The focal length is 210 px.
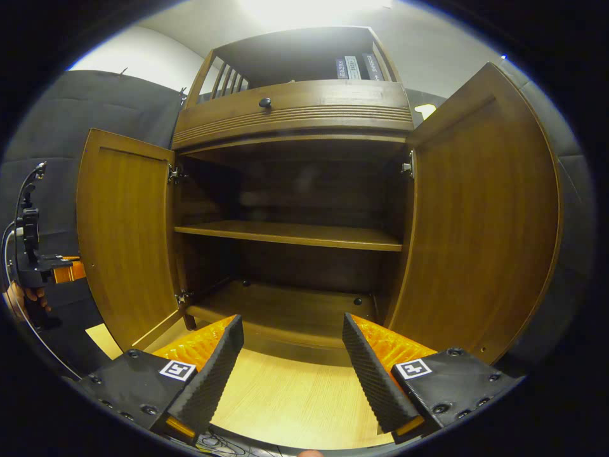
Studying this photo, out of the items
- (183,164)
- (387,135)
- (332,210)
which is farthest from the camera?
(332,210)

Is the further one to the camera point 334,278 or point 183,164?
point 334,278

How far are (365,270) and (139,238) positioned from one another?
68.1 cm

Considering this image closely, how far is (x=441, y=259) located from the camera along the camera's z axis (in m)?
0.21

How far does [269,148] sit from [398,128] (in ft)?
0.94

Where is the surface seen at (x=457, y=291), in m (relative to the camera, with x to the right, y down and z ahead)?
(0.174, 0.078, 0.172)

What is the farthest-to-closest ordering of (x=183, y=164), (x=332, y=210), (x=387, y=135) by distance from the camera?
1. (x=332, y=210)
2. (x=183, y=164)
3. (x=387, y=135)

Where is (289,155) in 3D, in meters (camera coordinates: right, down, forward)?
(-0.039, -0.226, 0.523)

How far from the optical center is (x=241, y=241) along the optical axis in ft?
2.46

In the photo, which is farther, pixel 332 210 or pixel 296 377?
pixel 332 210

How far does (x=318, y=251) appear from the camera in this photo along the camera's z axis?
70.0 cm

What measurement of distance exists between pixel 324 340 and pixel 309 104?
0.58 meters

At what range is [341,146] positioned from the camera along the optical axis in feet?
1.31

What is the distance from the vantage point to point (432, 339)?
18.9cm

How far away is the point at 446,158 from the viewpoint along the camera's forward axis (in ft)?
0.64

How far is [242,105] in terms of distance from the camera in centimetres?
36.9

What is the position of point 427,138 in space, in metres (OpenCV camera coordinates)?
(0.182, -0.150, 0.232)

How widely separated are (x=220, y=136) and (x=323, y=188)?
0.37 meters

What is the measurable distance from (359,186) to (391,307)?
427 millimetres

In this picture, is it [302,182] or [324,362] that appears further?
[302,182]

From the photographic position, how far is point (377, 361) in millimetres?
75

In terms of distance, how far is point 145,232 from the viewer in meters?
0.37

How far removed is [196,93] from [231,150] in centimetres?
29.9
